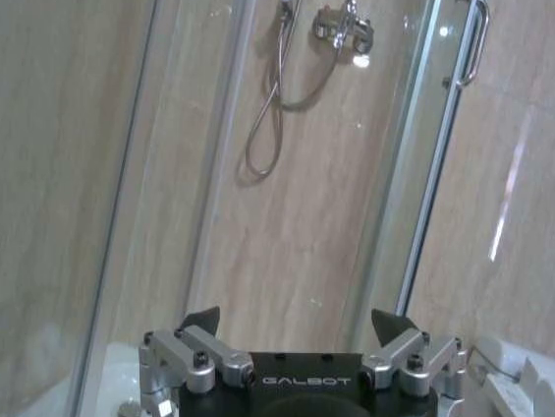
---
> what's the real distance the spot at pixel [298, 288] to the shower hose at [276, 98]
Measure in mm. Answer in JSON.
{"value_mm": 472}
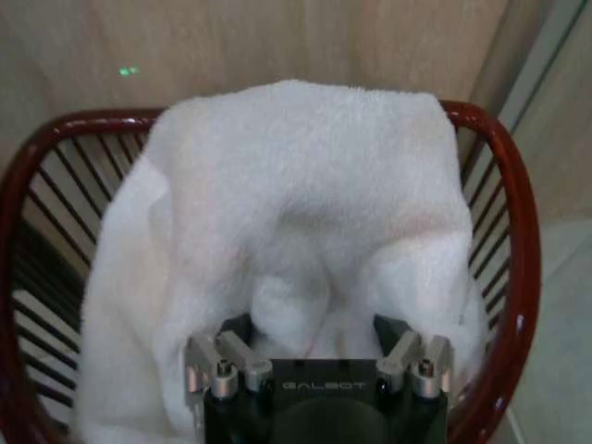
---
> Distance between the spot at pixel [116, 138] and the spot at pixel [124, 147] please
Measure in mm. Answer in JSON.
{"value_mm": 8}
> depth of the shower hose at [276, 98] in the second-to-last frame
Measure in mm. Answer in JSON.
{"value_mm": 1056}
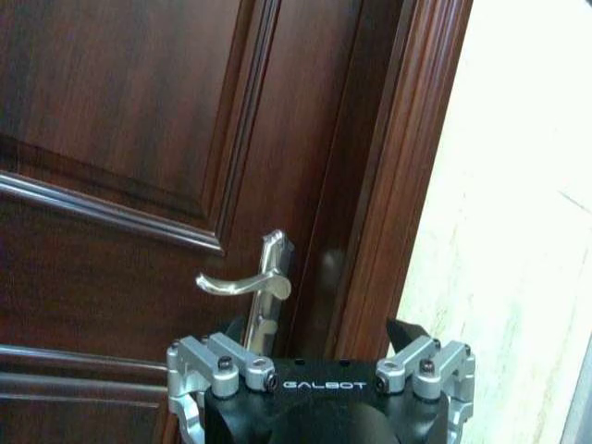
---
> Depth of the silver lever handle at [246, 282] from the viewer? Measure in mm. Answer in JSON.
{"value_mm": 354}
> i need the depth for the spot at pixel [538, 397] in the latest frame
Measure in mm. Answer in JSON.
{"value_mm": 512}
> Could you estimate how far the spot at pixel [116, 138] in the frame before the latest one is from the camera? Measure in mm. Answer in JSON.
{"value_mm": 263}
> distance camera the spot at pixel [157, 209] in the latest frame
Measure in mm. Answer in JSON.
{"value_mm": 353}
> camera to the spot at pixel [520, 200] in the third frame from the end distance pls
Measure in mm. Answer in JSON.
{"value_mm": 1032}
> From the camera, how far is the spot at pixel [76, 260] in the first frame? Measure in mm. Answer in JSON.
{"value_mm": 825}
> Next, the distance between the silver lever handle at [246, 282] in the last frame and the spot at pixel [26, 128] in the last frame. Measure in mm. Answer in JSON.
{"value_mm": 249}
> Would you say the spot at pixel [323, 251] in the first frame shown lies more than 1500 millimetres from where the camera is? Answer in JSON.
{"value": false}
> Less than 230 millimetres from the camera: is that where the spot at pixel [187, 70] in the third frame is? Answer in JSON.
{"value": false}
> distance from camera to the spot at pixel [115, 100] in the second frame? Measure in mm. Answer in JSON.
{"value_mm": 254}
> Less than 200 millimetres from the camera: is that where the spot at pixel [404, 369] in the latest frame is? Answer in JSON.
{"value": true}
